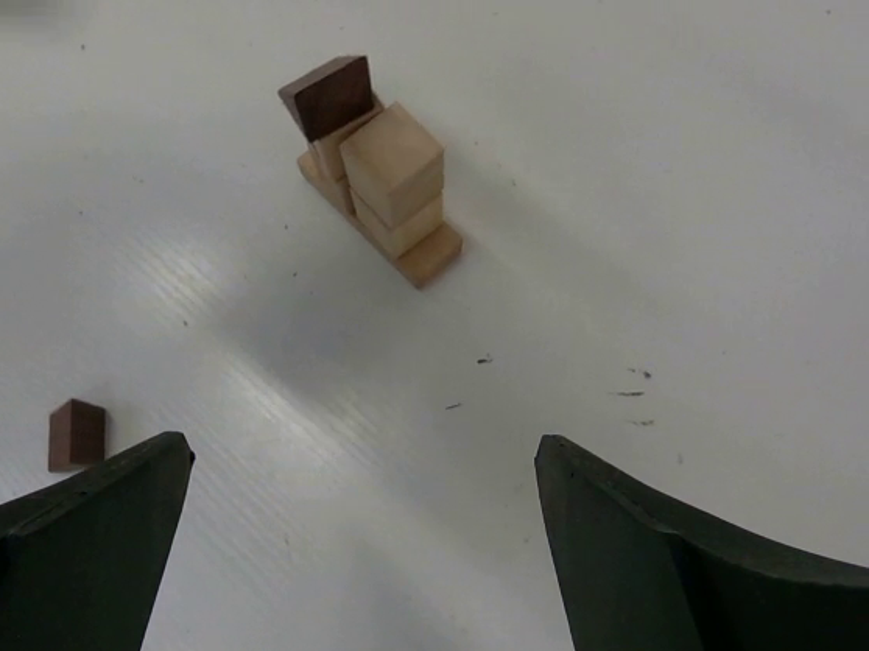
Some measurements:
Laterally, the brown block at (330, 94) lies away from the gripper tips by 15 mm to the left.
In the pointing direction, the distance still to close between the jaws and the cube at (393, 159) is 131 mm.
Lining my fingers up with the cube at (393, 159) takes a sideways move of 8 mm to the right.
The gripper's remaining advance to be level with the brown block at (330, 94) is 137 mm.
